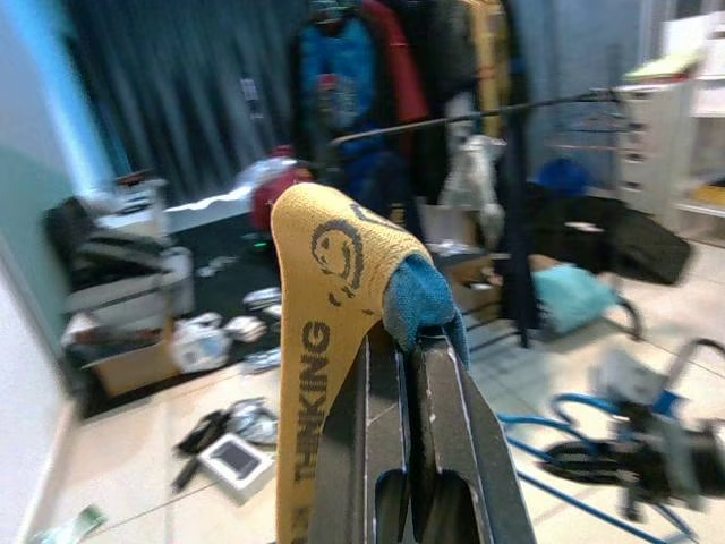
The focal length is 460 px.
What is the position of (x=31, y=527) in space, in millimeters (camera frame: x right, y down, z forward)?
(-843, 645, 1153)

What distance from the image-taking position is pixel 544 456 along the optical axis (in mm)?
433

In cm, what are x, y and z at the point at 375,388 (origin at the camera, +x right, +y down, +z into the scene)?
(0.2, 2.0, 7.7)

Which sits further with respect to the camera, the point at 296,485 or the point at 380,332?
the point at 296,485

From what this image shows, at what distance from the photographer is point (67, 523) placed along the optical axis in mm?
1220

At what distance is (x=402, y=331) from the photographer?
0.09m

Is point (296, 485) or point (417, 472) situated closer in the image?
point (417, 472)

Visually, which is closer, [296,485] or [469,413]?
[469,413]

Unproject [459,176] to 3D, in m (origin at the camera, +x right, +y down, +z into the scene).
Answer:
(0.260, -0.266, 1.289)

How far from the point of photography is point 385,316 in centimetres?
9.1

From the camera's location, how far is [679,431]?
0.36 m

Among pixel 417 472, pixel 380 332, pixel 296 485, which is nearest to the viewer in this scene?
pixel 417 472

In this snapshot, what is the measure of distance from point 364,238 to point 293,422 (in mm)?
63

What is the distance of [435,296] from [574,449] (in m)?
0.40

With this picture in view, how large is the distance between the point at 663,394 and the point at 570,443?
3.58 inches

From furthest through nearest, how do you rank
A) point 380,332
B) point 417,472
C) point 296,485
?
point 296,485, point 380,332, point 417,472

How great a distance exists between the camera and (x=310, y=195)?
0.11 m

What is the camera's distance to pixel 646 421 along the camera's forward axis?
1.232 feet

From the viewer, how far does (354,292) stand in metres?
0.10

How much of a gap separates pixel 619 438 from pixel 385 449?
0.40m

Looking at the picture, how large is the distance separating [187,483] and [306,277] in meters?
1.42

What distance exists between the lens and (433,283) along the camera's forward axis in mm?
90
